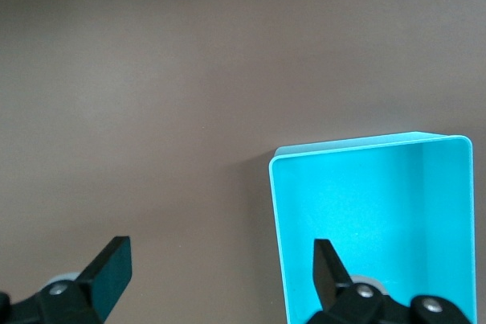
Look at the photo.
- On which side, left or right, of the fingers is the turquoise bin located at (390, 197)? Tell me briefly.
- From what I can see, right.
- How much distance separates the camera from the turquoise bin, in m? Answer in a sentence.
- It's 0.468 m away.
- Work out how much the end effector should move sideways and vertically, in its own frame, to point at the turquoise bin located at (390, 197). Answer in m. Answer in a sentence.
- It's 0.233 m right and 0.074 m down.
